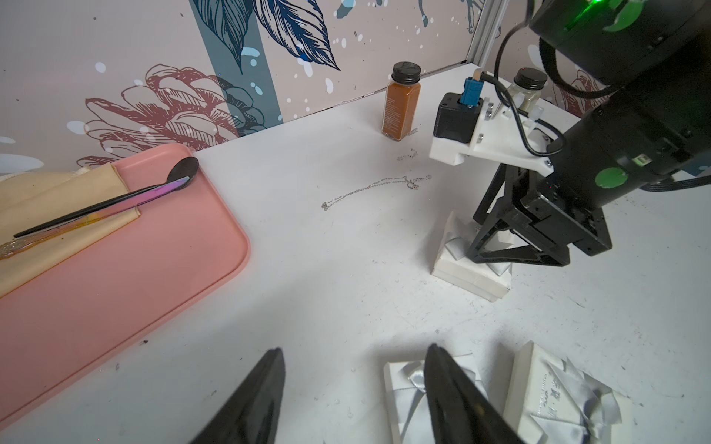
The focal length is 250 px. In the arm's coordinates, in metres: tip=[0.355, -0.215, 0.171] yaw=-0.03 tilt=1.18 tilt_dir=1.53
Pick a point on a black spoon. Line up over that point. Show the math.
Black spoon: at (115, 202)
Spot straight below the gripper: (347, 408)
Error right in the image ≈ -0.306 m
Error up in the image ≈ 0.202 m
Image right, in the arm's axes = (cos(yaw), sin(yaw)) = (cos(-0.03), sin(-0.03)) = (1.000, -0.030)
Image up, in the arm's axes = (-sin(yaw), cos(yaw)) = (0.030, 1.000)
Move = error right · image right + error up · image up = -0.306 · (1.000, -0.030) + 0.202 · (0.030, 1.000) = (-0.300, 0.211) m
New position = tip + move = (0.355, -0.215) + (-0.300, 0.211) = (0.055, -0.004) m
Length of the move = √((-0.300)² + 0.211²) = 0.367 m
Lined up to begin with (within 0.02 m)? 0.367 ≥ 0.02, so no
